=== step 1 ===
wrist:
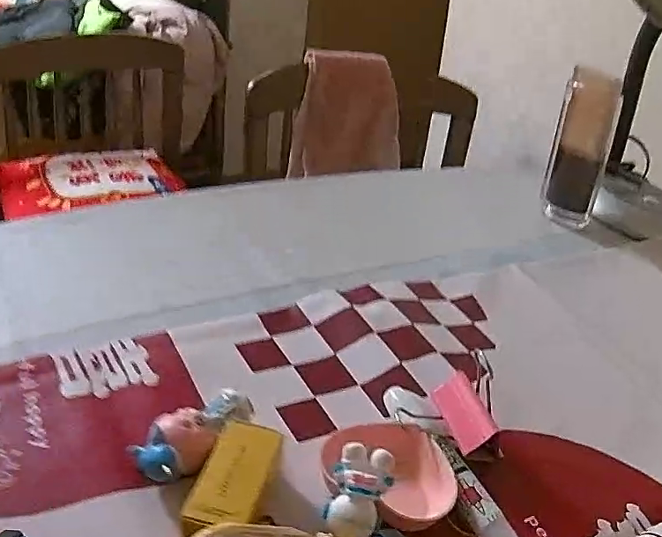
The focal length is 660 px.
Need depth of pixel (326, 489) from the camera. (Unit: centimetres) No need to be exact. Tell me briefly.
About 34 centimetres from the camera.
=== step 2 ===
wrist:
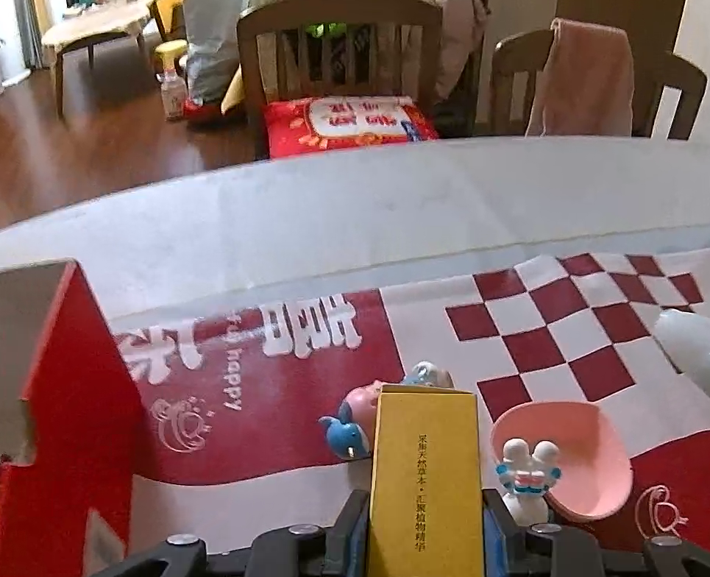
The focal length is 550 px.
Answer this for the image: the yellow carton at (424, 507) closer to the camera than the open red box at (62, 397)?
yes
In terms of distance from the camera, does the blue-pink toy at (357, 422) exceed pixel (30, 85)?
no
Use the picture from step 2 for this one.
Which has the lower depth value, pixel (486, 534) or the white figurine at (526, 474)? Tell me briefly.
Looks like pixel (486, 534).
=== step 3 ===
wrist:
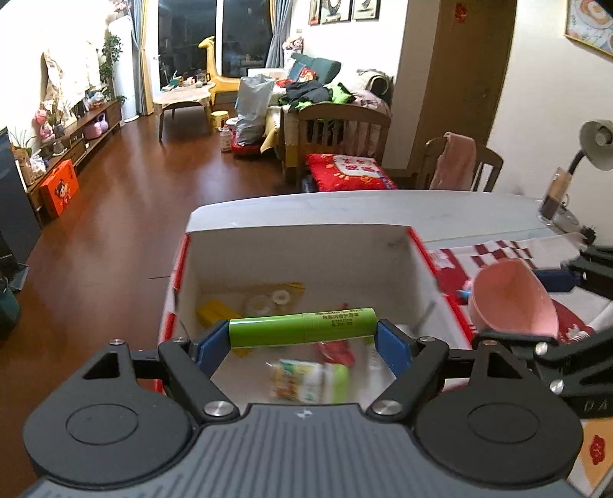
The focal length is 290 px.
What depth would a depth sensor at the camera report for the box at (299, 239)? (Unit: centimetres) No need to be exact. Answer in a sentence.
The camera is 34 centimetres from the box at (299, 239).
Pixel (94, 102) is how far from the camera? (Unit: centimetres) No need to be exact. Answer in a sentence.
Pixel (94, 102) sits about 245 centimetres away.
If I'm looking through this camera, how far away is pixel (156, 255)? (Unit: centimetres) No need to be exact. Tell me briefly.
About 146 centimetres.
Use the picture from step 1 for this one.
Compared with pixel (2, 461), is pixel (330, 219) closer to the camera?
no
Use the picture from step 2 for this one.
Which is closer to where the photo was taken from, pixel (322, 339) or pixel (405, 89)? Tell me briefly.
Closer: pixel (322, 339)
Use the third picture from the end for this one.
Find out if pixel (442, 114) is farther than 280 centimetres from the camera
no
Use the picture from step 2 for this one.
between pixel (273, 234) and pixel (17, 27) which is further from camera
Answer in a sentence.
The more distant is pixel (17, 27).
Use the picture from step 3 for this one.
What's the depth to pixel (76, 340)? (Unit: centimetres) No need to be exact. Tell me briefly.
Roughly 100 centimetres from the viewpoint.
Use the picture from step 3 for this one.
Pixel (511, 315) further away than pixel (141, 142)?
no
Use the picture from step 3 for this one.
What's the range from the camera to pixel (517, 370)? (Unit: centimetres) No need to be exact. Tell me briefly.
Roughly 7 centimetres.
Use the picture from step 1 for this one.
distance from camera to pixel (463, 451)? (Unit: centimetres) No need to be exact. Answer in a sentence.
It's 35 centimetres away.
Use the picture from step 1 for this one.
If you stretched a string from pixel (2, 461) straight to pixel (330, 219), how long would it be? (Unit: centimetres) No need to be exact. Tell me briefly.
38 centimetres
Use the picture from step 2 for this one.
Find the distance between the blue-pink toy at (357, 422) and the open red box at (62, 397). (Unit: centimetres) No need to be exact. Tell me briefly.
14 centimetres
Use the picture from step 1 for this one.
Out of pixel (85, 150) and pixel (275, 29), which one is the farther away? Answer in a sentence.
That's pixel (275, 29).
